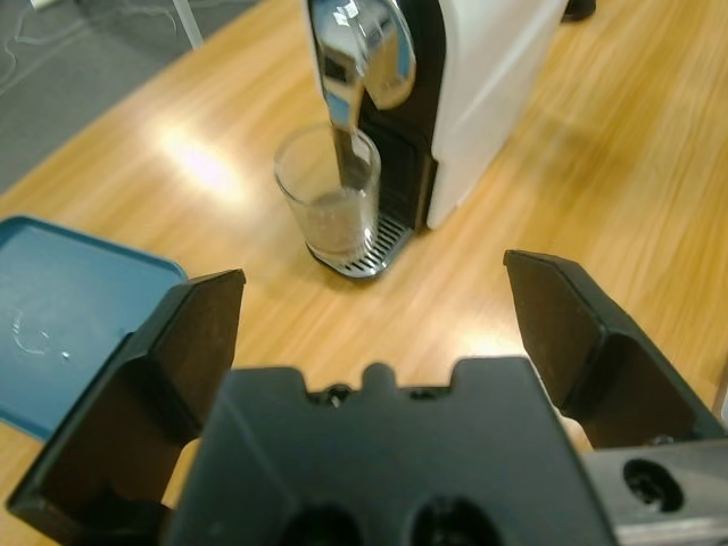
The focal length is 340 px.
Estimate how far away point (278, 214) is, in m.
0.346
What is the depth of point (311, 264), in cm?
32.3
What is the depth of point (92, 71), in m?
1.615
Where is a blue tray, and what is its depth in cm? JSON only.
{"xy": [76, 290], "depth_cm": 31.1}
